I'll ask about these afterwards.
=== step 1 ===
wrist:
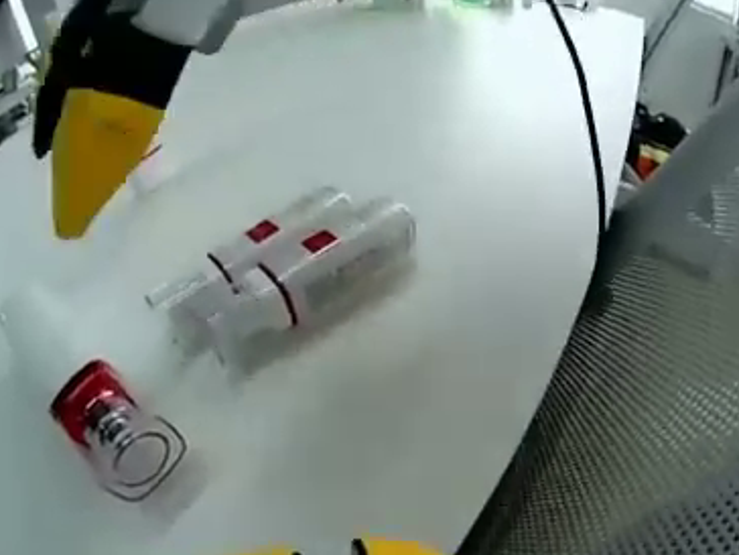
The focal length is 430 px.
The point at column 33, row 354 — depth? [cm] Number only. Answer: 17.1
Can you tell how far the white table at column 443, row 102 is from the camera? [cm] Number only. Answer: 41.5
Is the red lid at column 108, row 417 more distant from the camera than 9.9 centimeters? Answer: yes
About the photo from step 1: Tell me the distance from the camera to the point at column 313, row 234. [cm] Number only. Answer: 21.5
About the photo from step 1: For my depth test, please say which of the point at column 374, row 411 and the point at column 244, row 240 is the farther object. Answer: point at column 244, row 240
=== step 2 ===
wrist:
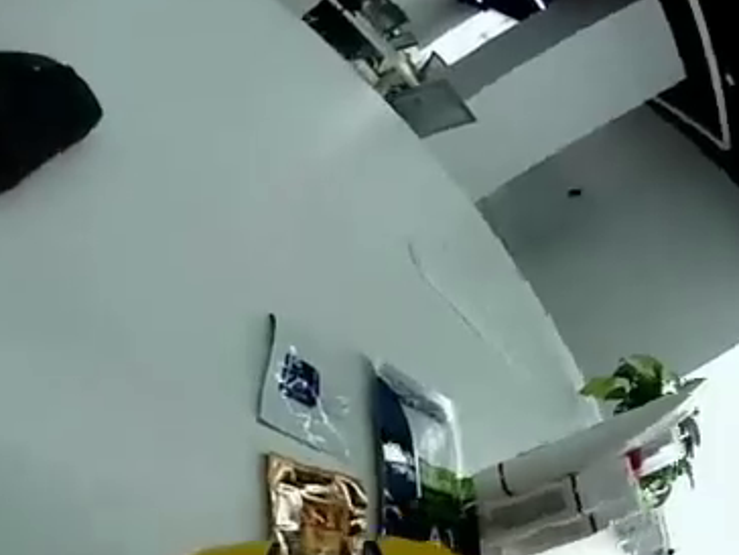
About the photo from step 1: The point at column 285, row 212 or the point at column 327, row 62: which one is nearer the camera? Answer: point at column 285, row 212
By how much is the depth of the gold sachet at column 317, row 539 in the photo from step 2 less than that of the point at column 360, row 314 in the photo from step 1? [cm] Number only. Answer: 5.8
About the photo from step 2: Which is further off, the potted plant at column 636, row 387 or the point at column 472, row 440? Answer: potted plant at column 636, row 387
